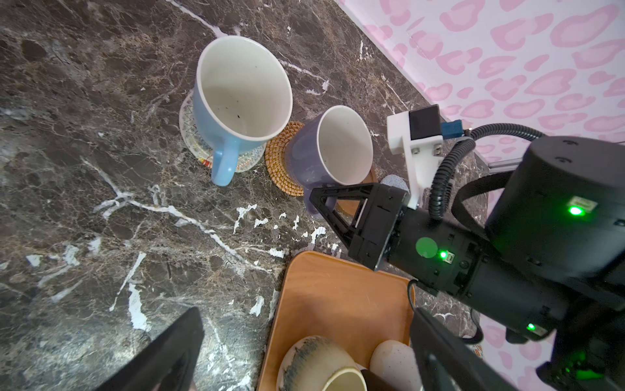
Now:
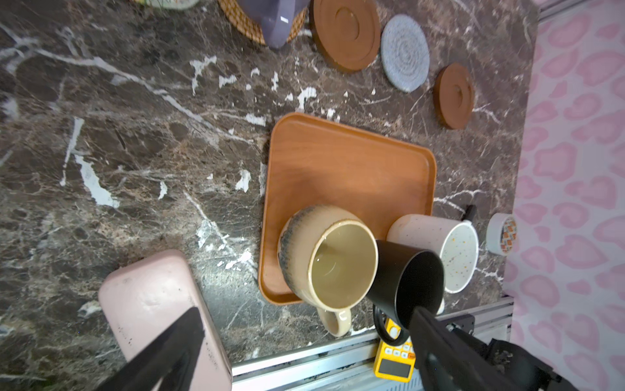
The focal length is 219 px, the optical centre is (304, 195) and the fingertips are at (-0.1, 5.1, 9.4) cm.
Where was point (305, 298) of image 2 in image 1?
out of view
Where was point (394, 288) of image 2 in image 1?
out of view
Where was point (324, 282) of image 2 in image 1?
out of view
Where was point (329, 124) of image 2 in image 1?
[333, 259]
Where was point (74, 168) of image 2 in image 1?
[125, 295]
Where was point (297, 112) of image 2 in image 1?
[309, 248]
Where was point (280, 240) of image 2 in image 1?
[283, 372]
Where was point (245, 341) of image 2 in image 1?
out of view
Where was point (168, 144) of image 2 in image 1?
[205, 273]
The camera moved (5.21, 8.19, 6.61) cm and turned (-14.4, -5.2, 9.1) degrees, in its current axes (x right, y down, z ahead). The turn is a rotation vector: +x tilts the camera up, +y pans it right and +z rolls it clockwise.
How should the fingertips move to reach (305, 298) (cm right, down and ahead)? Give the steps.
Same point in image 1: out of view, so can't triangulate
Depth by eye ≈ 21.1 cm
Right of the camera ≈ 0.1 cm
Down from the camera ≈ 9.3 cm
From the fingertips = (right, down, depth) - fingertips = (0.1, 9.3, 21.1) - (-0.1, 5.1, 9.4) = (0.2, 4.2, 11.7) cm
Would the fingertips close on that exact spot? no
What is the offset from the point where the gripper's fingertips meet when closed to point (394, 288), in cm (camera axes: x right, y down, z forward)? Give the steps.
Same point in image 1: out of view, so can't triangulate
Depth by eye ≈ 23.0 cm
Right of the camera ≈ 9.5 cm
Down from the camera ≈ 9.2 cm
From the fingertips = (right, down, depth) - fingertips = (9.5, 9.2, 23.0) - (-0.1, 5.1, 9.4) = (9.6, 4.1, 13.6) cm
Would the fingertips close on that exact spot? no
